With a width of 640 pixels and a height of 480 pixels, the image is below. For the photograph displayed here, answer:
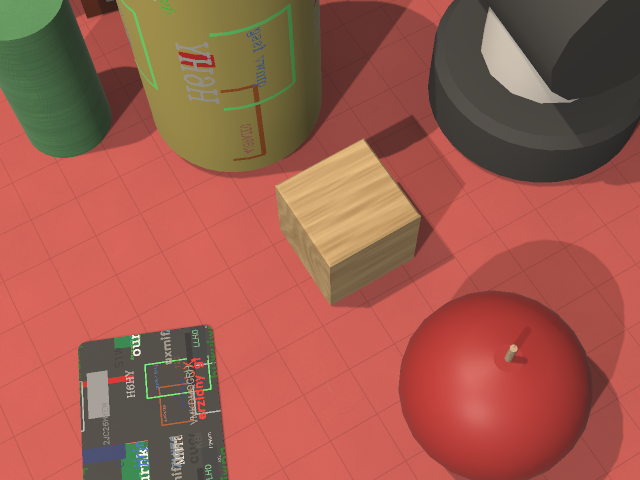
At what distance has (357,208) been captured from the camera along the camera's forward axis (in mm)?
363

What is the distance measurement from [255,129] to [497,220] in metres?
0.110

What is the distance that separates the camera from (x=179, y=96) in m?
0.364

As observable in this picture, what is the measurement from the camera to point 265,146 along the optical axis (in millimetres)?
397

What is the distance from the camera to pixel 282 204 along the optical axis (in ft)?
1.227

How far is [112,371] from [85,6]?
0.177m

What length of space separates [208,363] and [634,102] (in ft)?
0.662

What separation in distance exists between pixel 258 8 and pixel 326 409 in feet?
0.506

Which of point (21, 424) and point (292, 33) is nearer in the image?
point (292, 33)

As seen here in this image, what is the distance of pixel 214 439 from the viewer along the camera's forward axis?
366mm

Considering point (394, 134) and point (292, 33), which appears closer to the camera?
point (292, 33)

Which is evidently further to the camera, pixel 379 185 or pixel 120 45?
pixel 120 45

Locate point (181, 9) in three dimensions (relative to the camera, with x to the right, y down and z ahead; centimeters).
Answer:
(-4.5, -7.6, 31.3)

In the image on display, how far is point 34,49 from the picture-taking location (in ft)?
1.160

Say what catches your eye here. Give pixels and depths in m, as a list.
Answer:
- cube (347, 220): 0.361 m

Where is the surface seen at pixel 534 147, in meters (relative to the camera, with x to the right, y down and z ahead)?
(0.086, -0.037, 0.384)

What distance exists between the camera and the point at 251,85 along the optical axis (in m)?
0.355

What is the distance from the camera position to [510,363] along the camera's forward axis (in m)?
0.313
